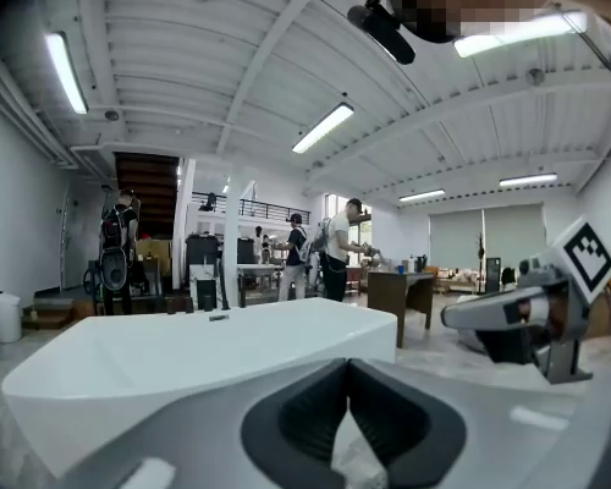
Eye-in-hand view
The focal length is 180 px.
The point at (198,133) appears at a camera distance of 2.63 meters.
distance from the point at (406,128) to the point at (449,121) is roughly 0.65 meters
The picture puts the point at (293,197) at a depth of 7.26 meters.
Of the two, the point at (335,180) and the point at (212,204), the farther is the point at (212,204).
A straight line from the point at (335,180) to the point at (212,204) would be 5.85 meters long.
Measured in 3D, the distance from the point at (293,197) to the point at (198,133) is 4.80 meters.
